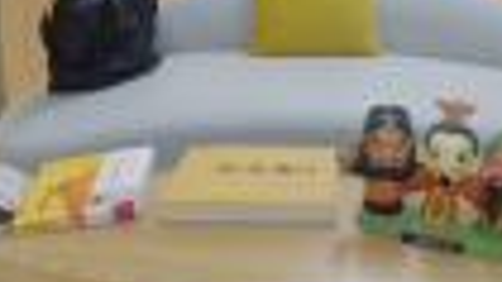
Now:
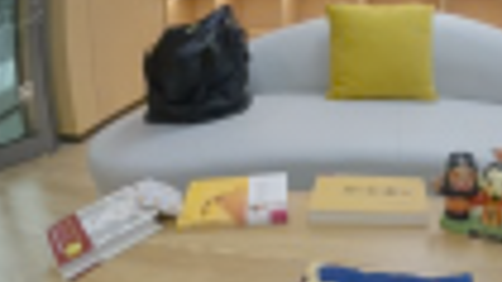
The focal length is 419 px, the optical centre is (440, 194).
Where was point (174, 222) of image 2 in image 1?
[11, 222]
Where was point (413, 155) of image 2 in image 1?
[339, 120]
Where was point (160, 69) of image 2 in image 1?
[57, 28]
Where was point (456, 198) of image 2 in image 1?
[380, 179]
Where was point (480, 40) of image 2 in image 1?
out of view
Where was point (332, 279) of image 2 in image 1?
out of view
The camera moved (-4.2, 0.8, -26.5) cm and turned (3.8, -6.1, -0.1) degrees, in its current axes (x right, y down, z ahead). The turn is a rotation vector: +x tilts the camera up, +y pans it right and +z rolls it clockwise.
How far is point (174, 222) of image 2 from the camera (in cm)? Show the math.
In image 1: (11, 222)
Lens distortion: too large to triangulate
Depth ≈ 62.3 cm
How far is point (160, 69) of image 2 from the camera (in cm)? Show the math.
In image 1: (57, 28)
Lens distortion: too large to triangulate
Depth ≈ 100.8 cm
